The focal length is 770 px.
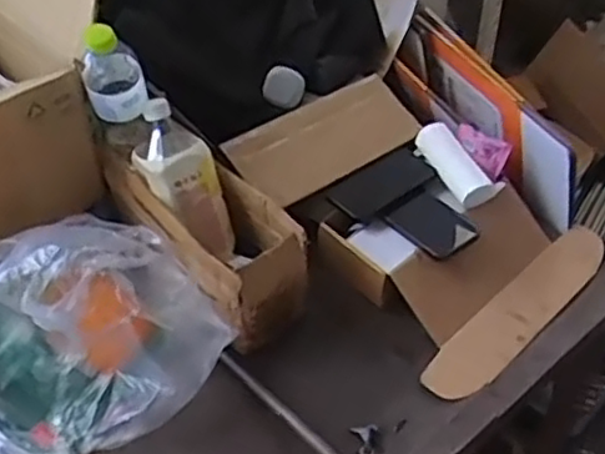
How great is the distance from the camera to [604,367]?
5.560 feet

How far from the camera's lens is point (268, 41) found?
3.814ft

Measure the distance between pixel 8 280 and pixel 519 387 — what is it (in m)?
0.591

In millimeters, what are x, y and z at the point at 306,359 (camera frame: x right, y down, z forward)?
(6, 162, 944)

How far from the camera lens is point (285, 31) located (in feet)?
3.884

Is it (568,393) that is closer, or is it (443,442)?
(443,442)

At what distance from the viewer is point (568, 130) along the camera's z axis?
1.949 metres

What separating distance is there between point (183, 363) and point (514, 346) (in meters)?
0.413

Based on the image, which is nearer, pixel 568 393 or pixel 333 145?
pixel 333 145

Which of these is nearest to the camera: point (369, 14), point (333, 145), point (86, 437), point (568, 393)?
point (86, 437)

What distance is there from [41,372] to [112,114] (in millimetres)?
304

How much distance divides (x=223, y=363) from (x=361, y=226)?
25.3 centimetres

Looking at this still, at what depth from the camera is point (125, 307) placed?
0.793m

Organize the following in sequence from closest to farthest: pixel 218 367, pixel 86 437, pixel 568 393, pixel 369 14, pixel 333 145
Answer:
pixel 86 437, pixel 218 367, pixel 333 145, pixel 369 14, pixel 568 393

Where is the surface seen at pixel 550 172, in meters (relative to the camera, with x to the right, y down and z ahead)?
(0.345, -0.076, 1.045)

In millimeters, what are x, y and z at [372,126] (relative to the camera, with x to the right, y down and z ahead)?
(103, -146, 1129)

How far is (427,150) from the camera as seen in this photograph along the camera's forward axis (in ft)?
3.610

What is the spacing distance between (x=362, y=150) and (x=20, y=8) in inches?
18.63

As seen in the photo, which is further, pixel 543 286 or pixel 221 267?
pixel 543 286

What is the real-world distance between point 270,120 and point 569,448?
994 mm

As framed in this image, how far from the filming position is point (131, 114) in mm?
939

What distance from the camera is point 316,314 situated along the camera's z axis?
3.145 feet

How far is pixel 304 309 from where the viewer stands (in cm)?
94.9
